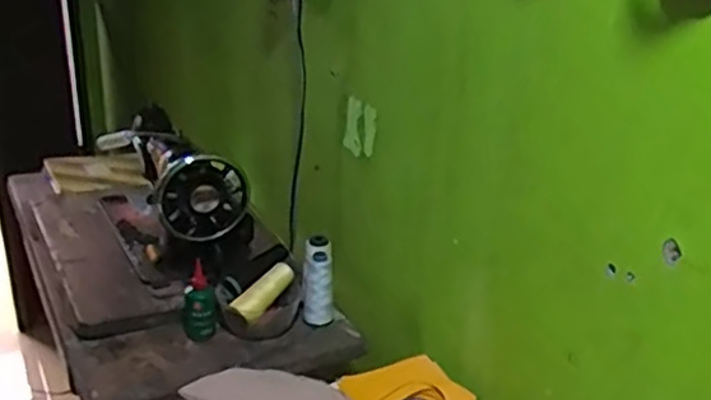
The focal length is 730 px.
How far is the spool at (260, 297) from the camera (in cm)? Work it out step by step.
Edge pixels: (237, 315), (292, 268)
Actual size ≈ 10.9 cm
Size in the image = √((292 − 237)² + (315 − 268)²) = 72 px
Depth = focal length × actual size ÷ size in the image = 730 × 10.9 ÷ 72 = 110.5 cm
